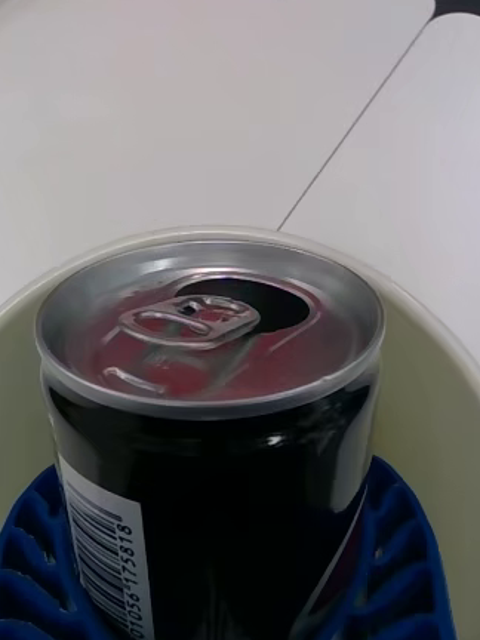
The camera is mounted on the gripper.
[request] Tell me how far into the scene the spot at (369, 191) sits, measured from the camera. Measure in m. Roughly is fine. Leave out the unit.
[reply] 0.48
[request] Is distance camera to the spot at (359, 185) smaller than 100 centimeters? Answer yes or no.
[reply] yes
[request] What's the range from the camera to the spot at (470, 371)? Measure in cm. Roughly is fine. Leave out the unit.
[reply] 20
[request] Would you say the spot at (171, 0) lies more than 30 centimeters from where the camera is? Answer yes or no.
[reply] yes
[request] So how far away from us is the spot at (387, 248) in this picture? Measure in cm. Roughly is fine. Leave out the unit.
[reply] 46
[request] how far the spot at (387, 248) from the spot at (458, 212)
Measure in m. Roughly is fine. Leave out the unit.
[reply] 0.07
